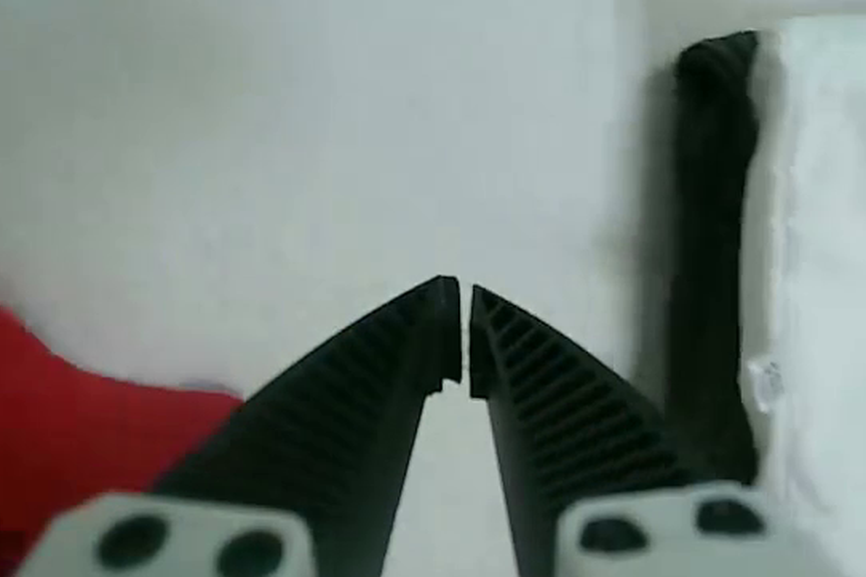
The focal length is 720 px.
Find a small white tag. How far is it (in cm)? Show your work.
Position in the image: (764, 370)
Endpoints: (761, 357), (772, 407)
Size in pixels = √((772 - 761)² + (407 - 357)²) = 51 px
Actual size ≈ 1.5 cm
Distance = focal length · actual size / size in pixels = 720 · 1.5 / 51 = 21.2 cm
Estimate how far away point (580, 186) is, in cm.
24.6
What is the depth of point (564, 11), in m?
0.241
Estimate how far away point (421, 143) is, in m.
0.243
